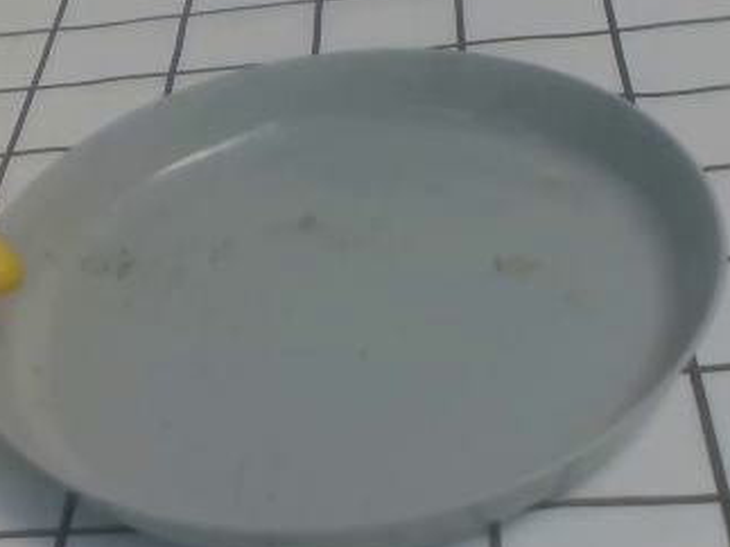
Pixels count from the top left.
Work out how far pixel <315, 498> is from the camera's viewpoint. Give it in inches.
11.9 inches
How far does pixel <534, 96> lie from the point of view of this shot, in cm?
39.7 centimetres
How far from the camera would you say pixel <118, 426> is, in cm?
33.0 centimetres
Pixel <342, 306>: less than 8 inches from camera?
no
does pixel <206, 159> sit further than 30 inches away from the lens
no
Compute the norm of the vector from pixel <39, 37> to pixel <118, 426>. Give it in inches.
8.7 inches
